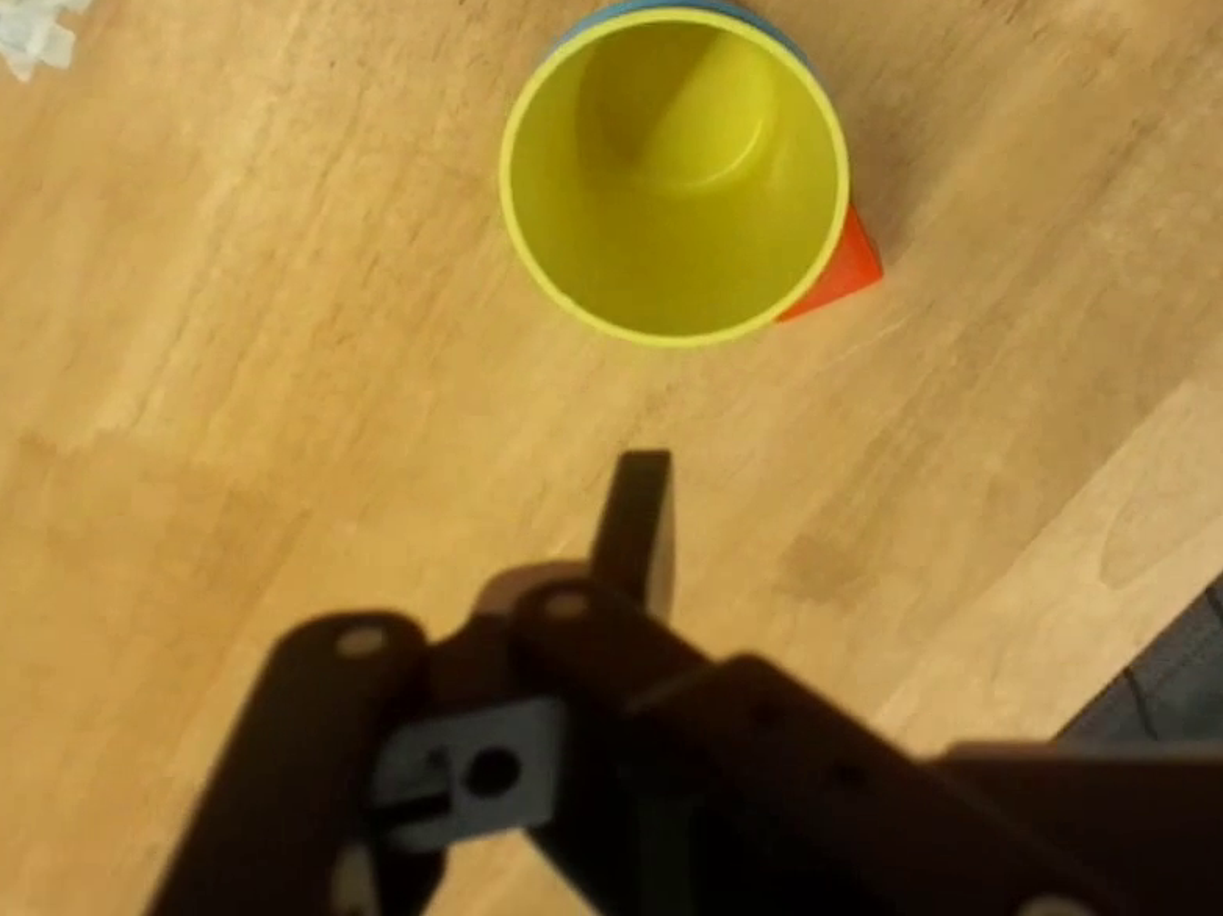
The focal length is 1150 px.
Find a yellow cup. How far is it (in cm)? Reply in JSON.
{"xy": [677, 183], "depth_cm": 36.0}
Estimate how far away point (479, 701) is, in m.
0.11
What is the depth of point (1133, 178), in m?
0.37
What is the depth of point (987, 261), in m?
0.38
